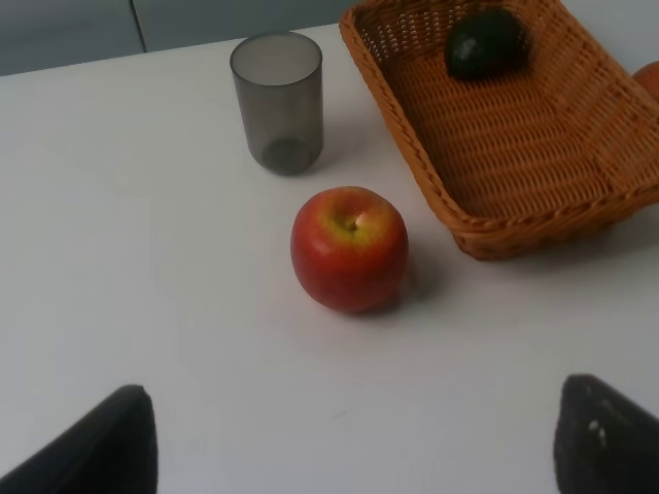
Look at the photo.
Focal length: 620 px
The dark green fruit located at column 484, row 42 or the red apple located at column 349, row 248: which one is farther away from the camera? I think the dark green fruit.
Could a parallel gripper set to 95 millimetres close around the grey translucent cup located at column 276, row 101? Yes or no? yes
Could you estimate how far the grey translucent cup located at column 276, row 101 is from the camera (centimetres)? It's roughly 44.3 centimetres from the lens.
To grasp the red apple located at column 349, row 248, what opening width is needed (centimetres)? My estimate is 7.4 centimetres.
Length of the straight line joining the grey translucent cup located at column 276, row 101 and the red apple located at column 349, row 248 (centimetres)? Looks like 13.4 centimetres.
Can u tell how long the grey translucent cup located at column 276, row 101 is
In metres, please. around 0.106 metres
